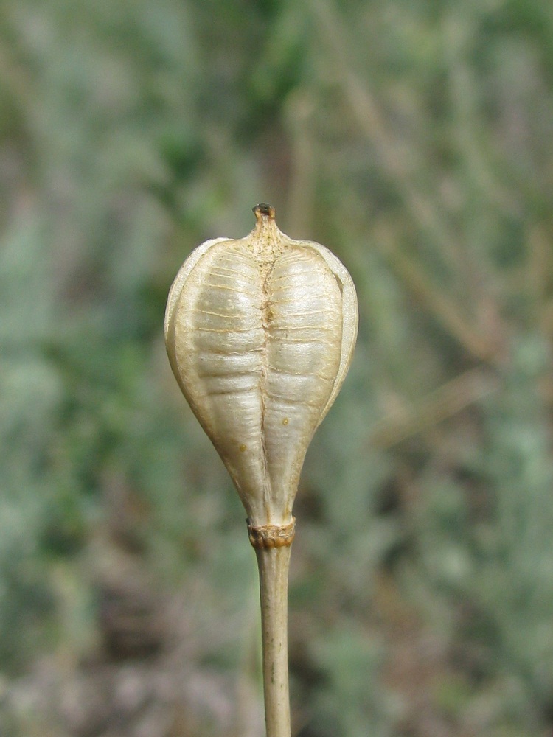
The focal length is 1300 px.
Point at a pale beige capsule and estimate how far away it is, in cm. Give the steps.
Location: (262, 353)
Endpoints: (260, 205), (262, 523)
Apparent span = sqrt((262 - 260)^2 + (523 - 205)^2) = 318 px
Real span: about 2.8 cm
Distance = focal length * real span / apparent span = 1300 * 2.8 / 318 = 11.4 cm
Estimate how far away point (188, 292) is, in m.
0.11
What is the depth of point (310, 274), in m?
0.12
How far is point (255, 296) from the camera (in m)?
0.11
